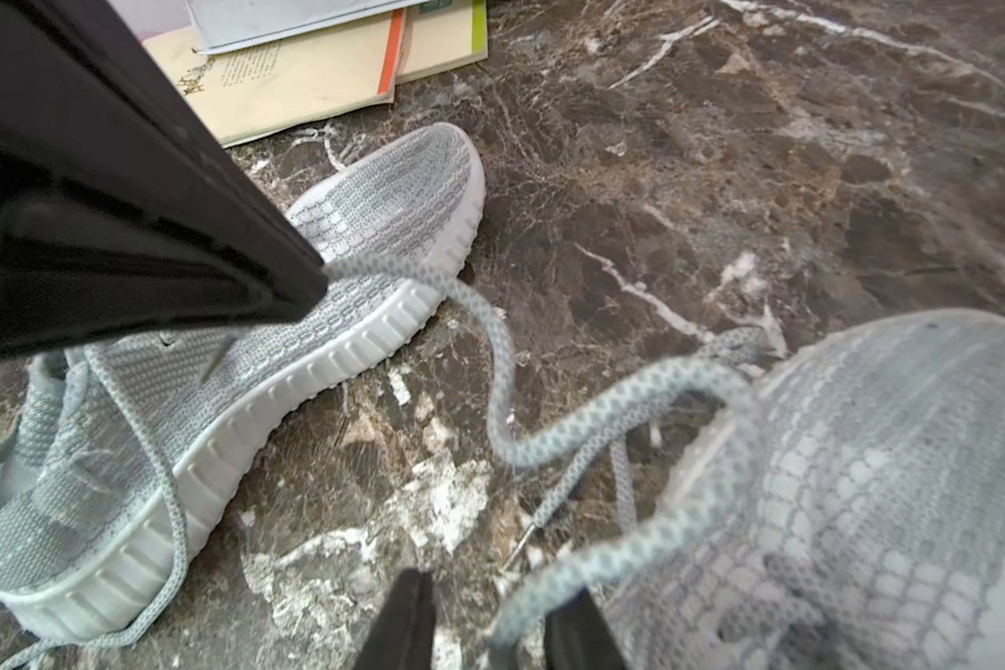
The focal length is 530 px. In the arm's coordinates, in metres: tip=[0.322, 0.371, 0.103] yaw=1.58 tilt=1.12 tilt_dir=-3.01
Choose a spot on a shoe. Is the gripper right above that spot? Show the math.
Shoe: at (72, 548)
Where the gripper would land: (491, 604)
Offset right in the image ≈ -0.154 m
Offset up in the image ≈ 0.025 m
Image right, in the arm's axes = (cos(yaw), sin(yaw)) = (cos(1.58), sin(1.58)) = (-0.009, 1.000)
Image up, in the arm's axes = (-sin(yaw), cos(yaw)) = (-1.000, -0.009)
Move = offset right × image right + offset up × image up = -0.154 × (-0.009, 1.000) + 0.025 × (-1.000, -0.009) = (-0.024, -0.154) m
Goal = tip + move = (0.322, 0.371) + (-0.024, -0.154) = (0.298, 0.217) m
Distance to move = √((-0.024)² + (-0.154)²) = 0.156 m
Lined up (within 0.02 m)? 0.156 ≥ 0.02, so no
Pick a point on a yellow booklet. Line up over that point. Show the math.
Yellow booklet: at (298, 80)
Where the gripper would land: (491, 604)
Offset right in the image ≈ -0.146 m
Offset up in the image ≈ 0.305 m
Image right, in the arm's axes = (cos(yaw), sin(yaw)) = (cos(1.58), sin(1.58)) = (-0.009, 1.000)
Image up, in the arm's axes = (-sin(yaw), cos(yaw)) = (-1.000, -0.009)
Move = offset right × image right + offset up × image up = -0.146 × (-0.009, 1.000) + 0.305 × (-1.000, -0.009) = (-0.304, -0.149) m
Goal = tip + move = (0.322, 0.371) + (-0.304, -0.149) = (0.018, 0.222) m
Distance to move = √((-0.304)² + (-0.149)²) = 0.339 m
Lined up before the move (within 0.02 m)? 0.339 ≥ 0.02, so no
